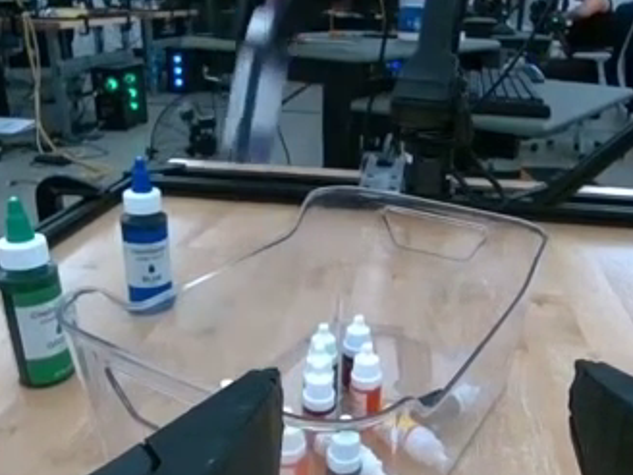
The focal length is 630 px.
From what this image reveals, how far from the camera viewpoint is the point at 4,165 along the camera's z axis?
339.0 centimetres

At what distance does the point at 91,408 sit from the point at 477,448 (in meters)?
0.23

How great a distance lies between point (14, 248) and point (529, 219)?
0.54m

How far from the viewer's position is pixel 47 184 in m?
0.71

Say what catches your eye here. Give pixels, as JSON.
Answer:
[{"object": "clear plastic tray", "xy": [502, 294]}]

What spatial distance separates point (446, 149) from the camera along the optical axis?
2.323ft

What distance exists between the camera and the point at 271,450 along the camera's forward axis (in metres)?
0.09

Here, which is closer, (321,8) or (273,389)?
(273,389)

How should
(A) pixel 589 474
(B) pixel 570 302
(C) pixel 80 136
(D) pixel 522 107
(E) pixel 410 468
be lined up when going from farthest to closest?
(C) pixel 80 136 → (D) pixel 522 107 → (B) pixel 570 302 → (E) pixel 410 468 → (A) pixel 589 474

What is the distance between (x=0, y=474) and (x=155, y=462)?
12.46 inches

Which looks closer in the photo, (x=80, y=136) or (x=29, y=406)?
(x=29, y=406)

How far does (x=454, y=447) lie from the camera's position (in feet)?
1.13

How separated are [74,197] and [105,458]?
44.0cm

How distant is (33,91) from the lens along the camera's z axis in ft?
11.58

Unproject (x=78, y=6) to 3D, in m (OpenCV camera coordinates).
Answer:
(-1.277, -1.242, 3.538)

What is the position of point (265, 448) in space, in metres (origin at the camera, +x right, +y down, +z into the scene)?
(-0.007, 0.031, 0.090)

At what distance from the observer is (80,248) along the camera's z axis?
24.73 inches

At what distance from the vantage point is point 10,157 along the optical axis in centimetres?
351.1
